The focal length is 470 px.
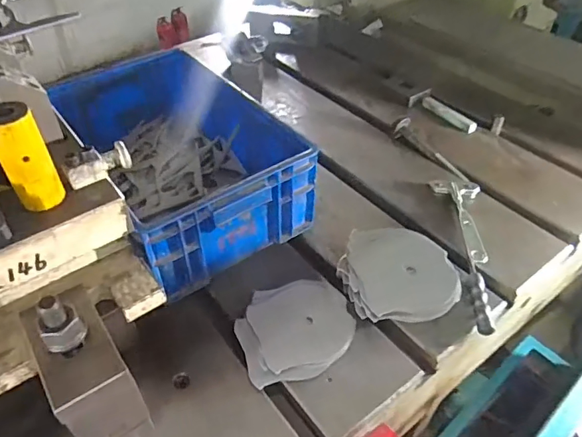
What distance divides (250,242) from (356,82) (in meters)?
0.712

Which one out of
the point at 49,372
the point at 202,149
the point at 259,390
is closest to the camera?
the point at 49,372

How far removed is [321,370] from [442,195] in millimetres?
468

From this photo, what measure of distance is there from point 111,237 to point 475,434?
1.790 meters

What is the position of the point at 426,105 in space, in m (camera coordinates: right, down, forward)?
(0.331, -0.277, 1.158)

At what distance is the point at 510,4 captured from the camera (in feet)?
6.229

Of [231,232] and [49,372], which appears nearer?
[49,372]

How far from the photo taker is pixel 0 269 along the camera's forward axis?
1.706 feet

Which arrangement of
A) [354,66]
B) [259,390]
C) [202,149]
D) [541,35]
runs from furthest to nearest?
[541,35], [354,66], [202,149], [259,390]

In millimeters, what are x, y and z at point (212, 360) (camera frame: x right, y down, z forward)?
(-117, 210, 685)

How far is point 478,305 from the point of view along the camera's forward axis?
74.8 cm

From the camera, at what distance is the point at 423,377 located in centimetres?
69.4

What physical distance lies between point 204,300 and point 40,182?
0.334m

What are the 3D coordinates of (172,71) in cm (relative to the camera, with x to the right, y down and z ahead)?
(-25.9, -32.0, 100.9)

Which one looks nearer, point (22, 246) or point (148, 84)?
point (22, 246)

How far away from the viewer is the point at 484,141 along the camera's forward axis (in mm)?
1103

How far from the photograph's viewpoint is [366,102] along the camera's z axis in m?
1.272

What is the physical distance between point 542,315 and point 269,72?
1.178 meters

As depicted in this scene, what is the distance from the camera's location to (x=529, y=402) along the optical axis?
178.8 centimetres

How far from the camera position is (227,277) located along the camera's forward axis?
0.810 metres

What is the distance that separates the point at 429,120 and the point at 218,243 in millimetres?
653

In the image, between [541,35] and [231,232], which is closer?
[231,232]

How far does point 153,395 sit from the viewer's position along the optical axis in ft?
2.095
